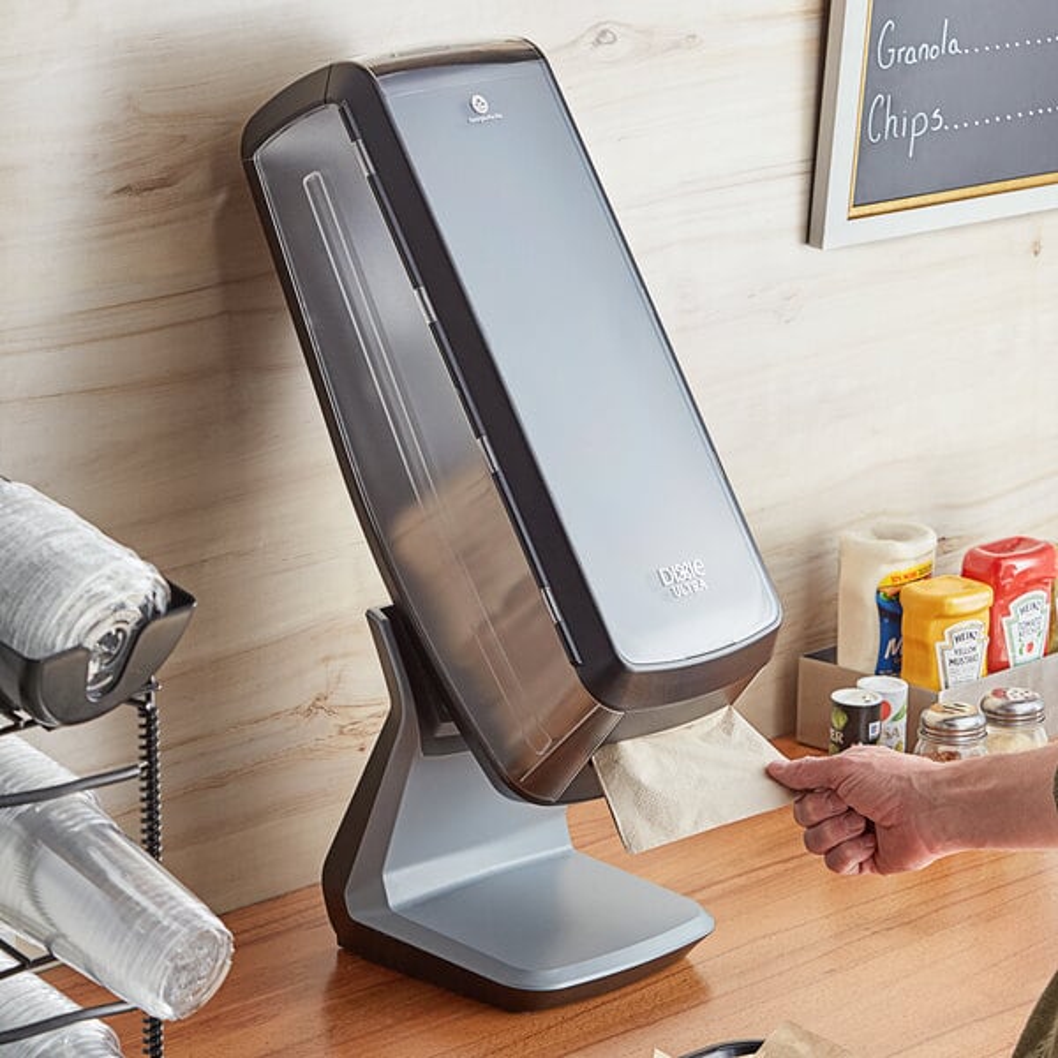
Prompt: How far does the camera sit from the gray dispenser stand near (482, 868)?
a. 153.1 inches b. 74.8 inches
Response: b

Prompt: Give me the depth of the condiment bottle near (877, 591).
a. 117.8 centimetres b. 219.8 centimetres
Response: b

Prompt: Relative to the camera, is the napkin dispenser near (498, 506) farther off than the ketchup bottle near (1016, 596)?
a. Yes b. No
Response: b

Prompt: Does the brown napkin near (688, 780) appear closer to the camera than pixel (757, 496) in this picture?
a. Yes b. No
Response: a

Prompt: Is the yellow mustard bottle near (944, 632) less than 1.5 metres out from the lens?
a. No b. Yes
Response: a

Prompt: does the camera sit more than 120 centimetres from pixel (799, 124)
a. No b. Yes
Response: b

